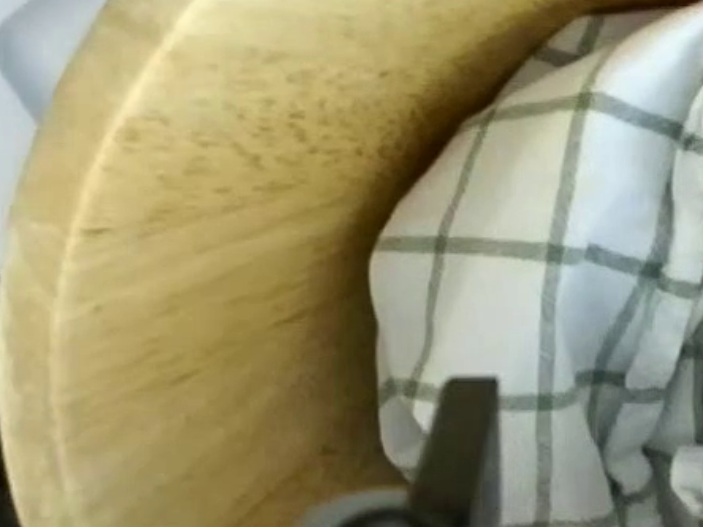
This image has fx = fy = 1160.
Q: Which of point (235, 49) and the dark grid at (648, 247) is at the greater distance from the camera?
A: The dark grid at (648, 247) lies farther out.
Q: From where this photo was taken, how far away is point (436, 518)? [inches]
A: Maybe 4.8 in.
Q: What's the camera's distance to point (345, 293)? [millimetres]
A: Looks like 346 mm.
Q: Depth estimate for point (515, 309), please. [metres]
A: 0.295 m from the camera.
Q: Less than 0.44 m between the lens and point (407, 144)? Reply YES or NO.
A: YES
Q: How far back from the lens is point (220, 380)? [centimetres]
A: 31.0 cm.
